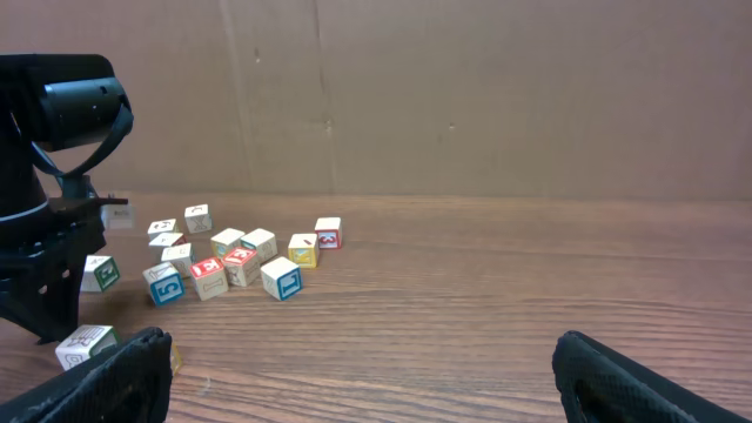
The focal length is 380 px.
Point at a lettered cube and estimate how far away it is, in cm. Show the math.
Position in the image: (303, 241)
Edges: (303, 234), (303, 267)
Apparent size = 267 - 234 = 33 px
True size: about 3.9 cm
Distance = focal length * true size / apparent size = 380 * 3.9 / 33 = 44.9 cm
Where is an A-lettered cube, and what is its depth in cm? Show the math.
Position in the image: (207, 270)
Edges: (203, 261), (216, 296)
Apparent size = sqrt((216 - 203)^2 + (296 - 261)^2) = 37 px
True size: about 4.0 cm
Distance = focal length * true size / apparent size = 380 * 4.0 / 37 = 41.1 cm
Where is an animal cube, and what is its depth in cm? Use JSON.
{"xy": [92, 338], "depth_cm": 32.0}
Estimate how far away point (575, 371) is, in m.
0.088
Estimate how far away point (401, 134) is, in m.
0.589
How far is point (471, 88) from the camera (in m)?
0.543
